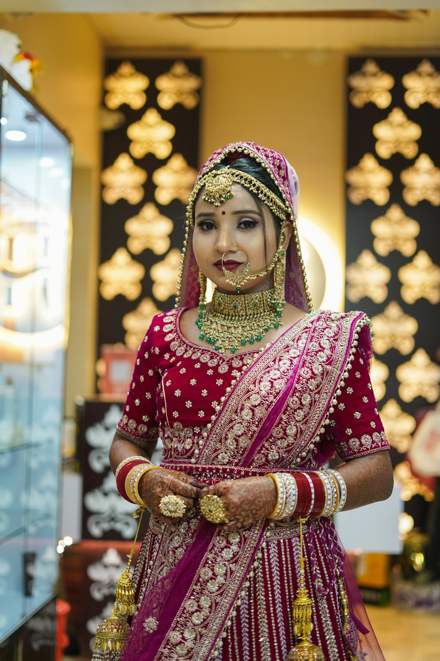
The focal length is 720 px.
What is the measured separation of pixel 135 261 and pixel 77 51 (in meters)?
1.35

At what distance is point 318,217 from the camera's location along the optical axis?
481 cm

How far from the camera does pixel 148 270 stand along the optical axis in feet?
15.8

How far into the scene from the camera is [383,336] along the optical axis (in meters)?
4.73

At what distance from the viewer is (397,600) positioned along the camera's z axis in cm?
427

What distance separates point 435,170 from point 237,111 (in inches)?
54.3

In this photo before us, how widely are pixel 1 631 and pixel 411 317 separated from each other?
3.30 m

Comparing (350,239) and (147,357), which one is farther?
(350,239)

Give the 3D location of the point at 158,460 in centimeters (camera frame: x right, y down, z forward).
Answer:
(-23, 48, 267)

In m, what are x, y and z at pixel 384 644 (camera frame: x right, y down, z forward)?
(0.81, 1.55, 3.56)

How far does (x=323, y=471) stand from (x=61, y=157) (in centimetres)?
199

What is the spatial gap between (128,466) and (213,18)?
3.97 meters

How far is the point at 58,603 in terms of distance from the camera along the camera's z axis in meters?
2.83

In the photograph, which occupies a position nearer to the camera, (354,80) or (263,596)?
(263,596)

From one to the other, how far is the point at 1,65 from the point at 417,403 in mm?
3461

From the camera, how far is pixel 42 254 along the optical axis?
8.79ft

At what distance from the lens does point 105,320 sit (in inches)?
191

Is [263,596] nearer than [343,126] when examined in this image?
Yes

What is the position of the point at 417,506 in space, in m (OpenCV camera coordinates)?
(1.26, 1.12, 4.59)

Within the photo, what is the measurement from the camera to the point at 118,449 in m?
1.36

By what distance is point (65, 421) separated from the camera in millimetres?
4207

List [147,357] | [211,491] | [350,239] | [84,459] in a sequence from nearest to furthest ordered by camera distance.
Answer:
[211,491]
[147,357]
[84,459]
[350,239]

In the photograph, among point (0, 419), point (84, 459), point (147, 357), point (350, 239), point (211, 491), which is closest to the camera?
point (211, 491)
